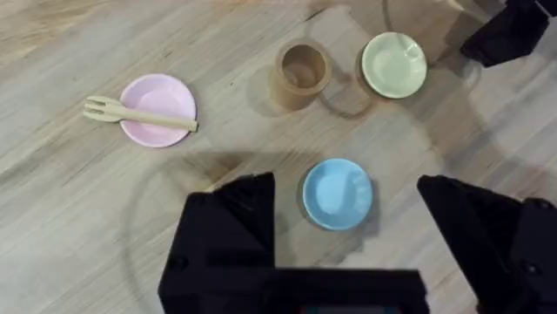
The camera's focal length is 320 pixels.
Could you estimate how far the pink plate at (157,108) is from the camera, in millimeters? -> 342 mm from the camera.
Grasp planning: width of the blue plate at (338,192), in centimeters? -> 8.0 cm wide.
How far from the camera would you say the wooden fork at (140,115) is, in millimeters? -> The depth is 327 mm.
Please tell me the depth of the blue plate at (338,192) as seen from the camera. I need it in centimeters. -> Roughly 35.8 cm from the viewpoint.
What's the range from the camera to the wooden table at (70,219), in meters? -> Roughly 0.326 m from the viewpoint.
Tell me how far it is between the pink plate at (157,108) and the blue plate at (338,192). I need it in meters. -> It's about 0.219 m.
